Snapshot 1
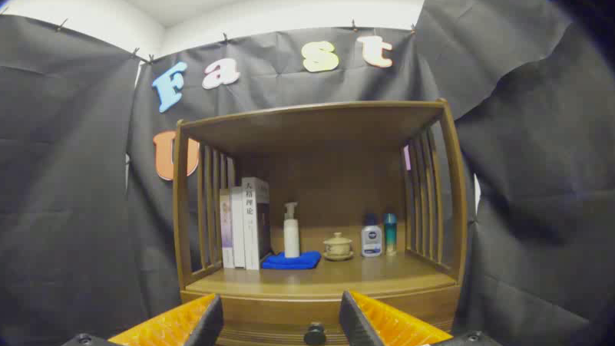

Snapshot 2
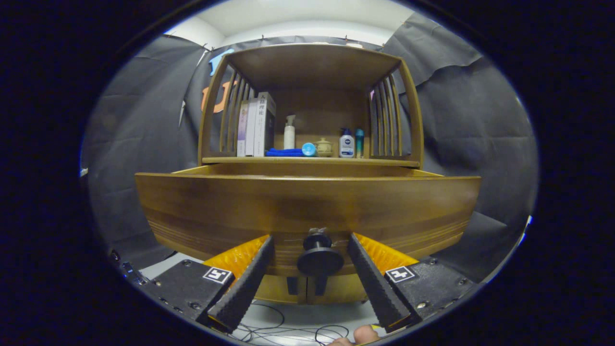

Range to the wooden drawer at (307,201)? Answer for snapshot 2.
~5.1in
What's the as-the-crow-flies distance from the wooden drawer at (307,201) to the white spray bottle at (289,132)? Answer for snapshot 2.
~20.4in
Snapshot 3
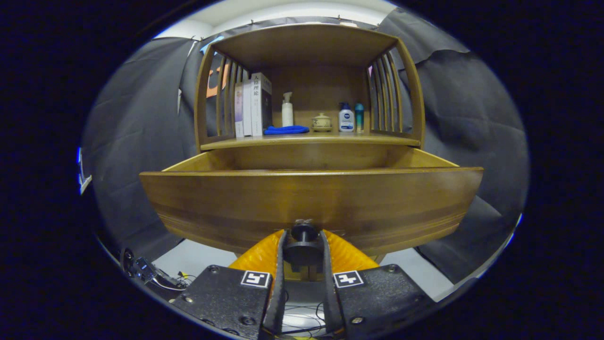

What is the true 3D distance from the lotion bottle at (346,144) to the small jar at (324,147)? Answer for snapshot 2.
~4.1in
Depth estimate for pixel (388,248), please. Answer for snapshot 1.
~27.0in
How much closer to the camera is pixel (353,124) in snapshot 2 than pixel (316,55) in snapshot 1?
24.3in
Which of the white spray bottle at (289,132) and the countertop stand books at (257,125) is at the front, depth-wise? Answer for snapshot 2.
The countertop stand books
